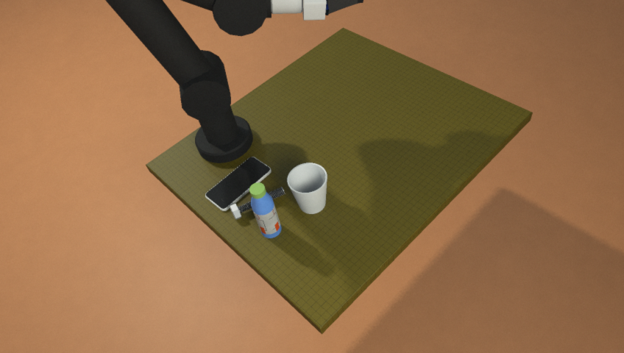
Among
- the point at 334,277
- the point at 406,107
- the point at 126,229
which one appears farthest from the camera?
the point at 126,229

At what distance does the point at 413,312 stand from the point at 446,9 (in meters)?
1.78

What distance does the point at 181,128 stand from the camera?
2277 millimetres

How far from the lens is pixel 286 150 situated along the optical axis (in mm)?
1171

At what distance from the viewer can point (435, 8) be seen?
2647 mm

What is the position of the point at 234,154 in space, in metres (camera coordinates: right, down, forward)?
(-0.188, -0.053, 1.156)

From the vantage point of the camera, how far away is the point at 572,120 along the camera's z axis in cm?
199.2

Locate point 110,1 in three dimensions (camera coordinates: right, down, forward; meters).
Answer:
(-0.361, -0.315, 0.855)

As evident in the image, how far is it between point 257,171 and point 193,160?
7.10 inches

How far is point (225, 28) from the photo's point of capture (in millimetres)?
963

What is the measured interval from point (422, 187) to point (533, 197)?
36.88 inches

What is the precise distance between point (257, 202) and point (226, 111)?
0.26m

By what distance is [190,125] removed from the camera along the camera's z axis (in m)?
2.28

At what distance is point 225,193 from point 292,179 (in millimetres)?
180

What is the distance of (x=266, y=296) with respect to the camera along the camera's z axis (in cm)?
165.6

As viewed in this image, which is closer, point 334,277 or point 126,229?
point 334,277

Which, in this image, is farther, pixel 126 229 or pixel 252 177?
pixel 126 229

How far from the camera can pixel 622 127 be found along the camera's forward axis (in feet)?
6.35

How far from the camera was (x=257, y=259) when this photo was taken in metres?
0.98

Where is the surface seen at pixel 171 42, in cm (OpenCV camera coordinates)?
(-27.5, -26.4, 93.6)

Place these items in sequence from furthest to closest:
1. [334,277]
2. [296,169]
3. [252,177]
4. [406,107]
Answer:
[406,107] → [252,177] → [296,169] → [334,277]

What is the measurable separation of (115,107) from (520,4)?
2.21m
